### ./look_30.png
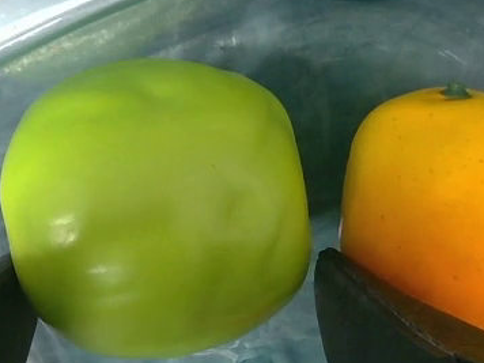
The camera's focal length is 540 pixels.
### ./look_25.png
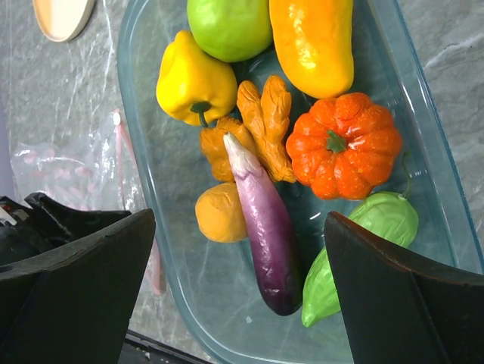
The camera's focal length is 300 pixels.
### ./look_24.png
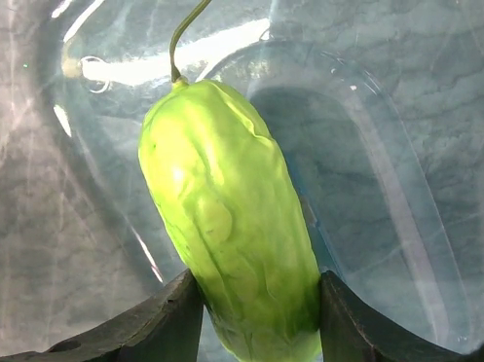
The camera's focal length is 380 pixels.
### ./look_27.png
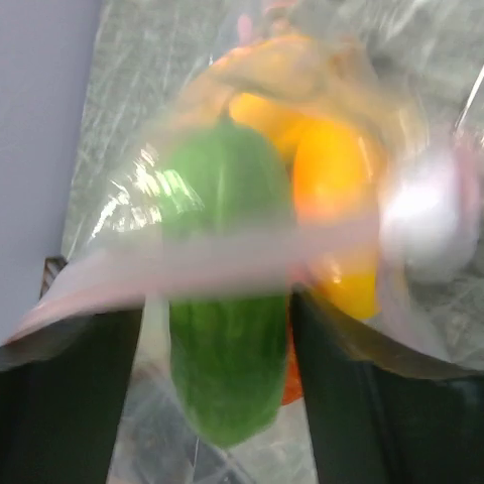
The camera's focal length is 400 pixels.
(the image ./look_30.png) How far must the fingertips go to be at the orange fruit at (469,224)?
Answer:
About 8 centimeters from the orange fruit at (469,224).
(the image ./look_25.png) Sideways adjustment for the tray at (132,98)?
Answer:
Just about 16 centimeters left.
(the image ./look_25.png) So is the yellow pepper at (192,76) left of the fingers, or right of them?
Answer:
Going by the photo, left.
